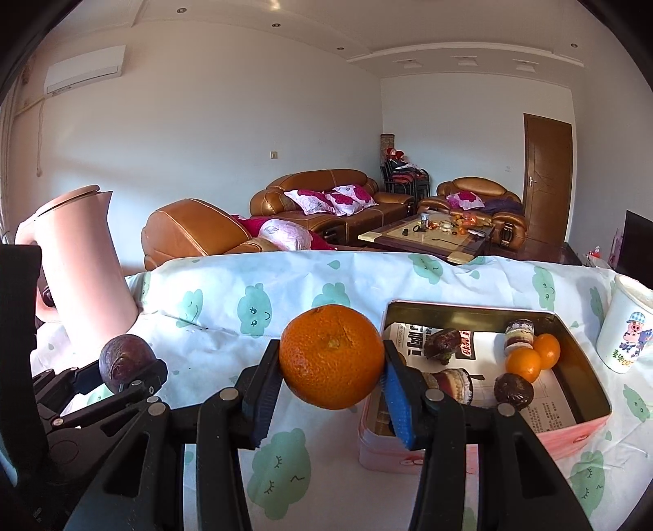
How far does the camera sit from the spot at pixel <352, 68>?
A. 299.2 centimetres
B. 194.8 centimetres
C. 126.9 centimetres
A
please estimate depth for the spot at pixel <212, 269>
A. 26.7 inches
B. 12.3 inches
B
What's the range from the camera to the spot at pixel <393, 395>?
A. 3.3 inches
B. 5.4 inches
A
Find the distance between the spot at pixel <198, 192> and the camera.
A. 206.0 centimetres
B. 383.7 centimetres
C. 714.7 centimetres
A
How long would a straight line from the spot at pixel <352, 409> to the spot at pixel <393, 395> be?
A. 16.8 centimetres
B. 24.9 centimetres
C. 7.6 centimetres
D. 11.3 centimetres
D
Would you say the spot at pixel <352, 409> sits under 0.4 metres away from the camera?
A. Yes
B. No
A
